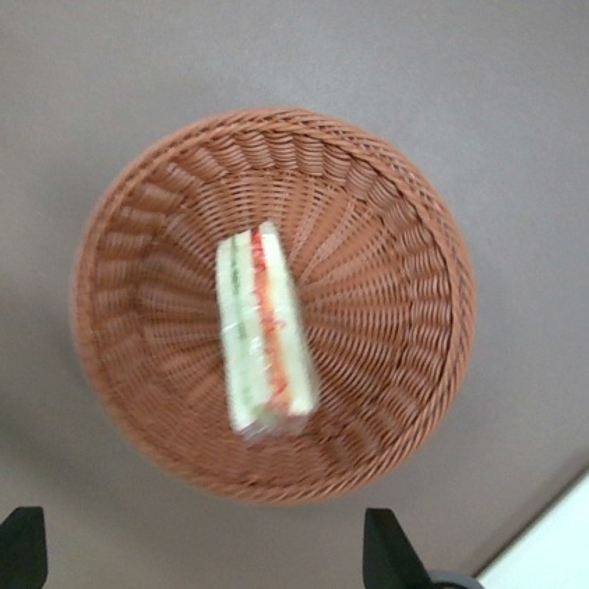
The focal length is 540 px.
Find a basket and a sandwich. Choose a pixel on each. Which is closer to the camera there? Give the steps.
Basket: at (385, 251), depth ~ 41.1 cm
Sandwich: at (263, 332), depth ~ 35.4 cm
Depths: 35.4 < 41.1
Closer to the camera: sandwich
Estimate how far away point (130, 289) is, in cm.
43.7
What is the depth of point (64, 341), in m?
0.476
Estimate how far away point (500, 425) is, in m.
0.450
